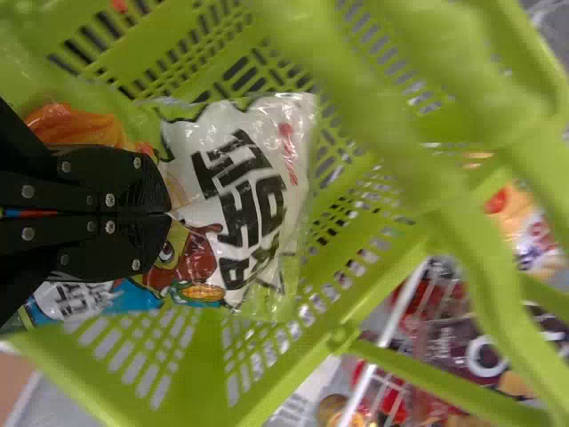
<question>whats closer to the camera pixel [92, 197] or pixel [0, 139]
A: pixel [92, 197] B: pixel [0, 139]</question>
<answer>B</answer>
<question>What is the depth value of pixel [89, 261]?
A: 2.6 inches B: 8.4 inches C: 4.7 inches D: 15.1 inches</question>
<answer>C</answer>
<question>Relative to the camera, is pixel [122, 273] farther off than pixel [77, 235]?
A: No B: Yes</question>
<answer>B</answer>
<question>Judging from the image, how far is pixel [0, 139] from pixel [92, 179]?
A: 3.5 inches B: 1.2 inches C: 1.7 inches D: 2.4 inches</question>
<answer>B</answer>
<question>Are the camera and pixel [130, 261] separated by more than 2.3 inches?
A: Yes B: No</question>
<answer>A</answer>
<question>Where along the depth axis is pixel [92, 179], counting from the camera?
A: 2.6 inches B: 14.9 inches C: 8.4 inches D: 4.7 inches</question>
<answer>D</answer>
